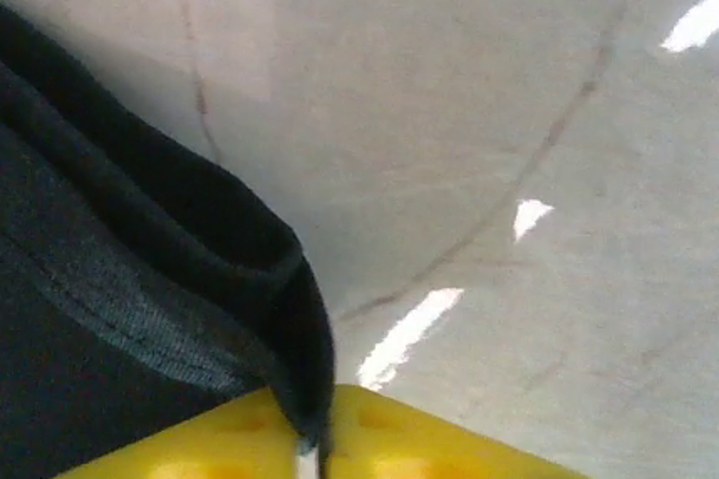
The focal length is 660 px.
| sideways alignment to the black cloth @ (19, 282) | 5 cm left |
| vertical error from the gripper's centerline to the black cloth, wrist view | 1 cm up |
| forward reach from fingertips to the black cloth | 2 cm |
